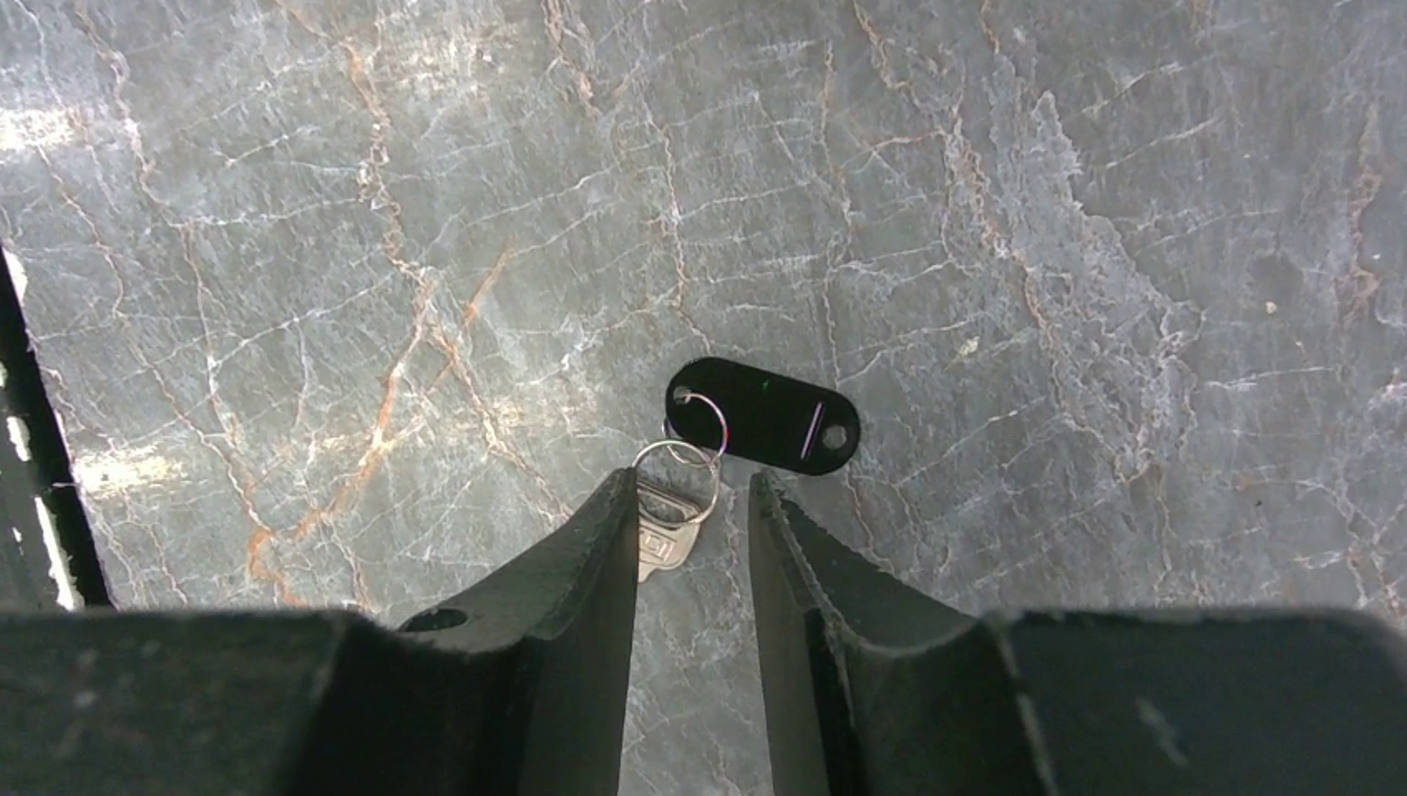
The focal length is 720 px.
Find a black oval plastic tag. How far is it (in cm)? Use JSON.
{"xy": [793, 422], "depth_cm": 17.5}
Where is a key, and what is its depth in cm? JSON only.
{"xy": [666, 543], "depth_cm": 18.2}
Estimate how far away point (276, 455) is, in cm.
17.7
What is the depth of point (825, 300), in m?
0.171
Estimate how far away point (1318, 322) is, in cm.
17.4
